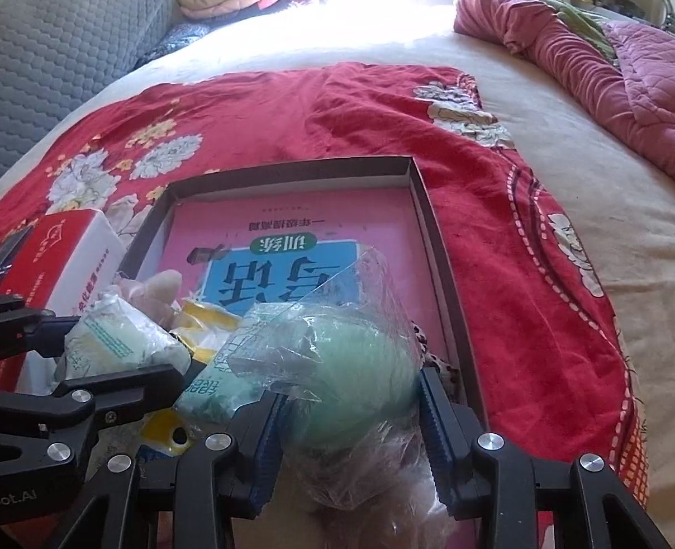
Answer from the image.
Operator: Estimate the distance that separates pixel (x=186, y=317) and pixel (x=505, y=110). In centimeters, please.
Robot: 48.6 cm
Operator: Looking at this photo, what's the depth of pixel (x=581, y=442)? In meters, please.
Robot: Estimated at 0.134 m.
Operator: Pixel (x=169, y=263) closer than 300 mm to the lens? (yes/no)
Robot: Yes.
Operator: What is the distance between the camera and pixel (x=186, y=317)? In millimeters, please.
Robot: Depth: 177 mm.
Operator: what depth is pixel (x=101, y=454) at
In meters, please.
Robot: Looks like 0.101 m.
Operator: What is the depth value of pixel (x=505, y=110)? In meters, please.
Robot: About 0.422 m.
